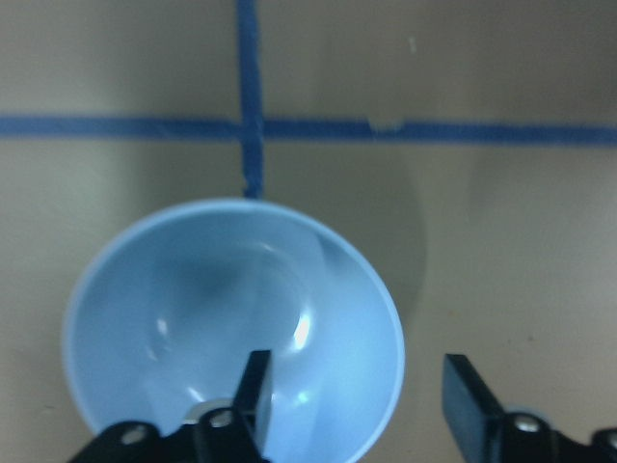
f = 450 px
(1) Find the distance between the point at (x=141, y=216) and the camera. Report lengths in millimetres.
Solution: 207 millimetres.
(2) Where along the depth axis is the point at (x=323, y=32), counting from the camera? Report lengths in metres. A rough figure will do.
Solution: 0.19 metres.
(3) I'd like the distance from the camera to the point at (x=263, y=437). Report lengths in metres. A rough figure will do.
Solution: 0.14 metres.
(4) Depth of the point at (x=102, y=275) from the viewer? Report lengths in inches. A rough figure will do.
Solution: 7 inches.
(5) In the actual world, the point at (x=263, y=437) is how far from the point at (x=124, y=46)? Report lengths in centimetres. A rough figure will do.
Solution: 16 centimetres.
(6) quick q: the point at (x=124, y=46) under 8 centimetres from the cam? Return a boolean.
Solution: False
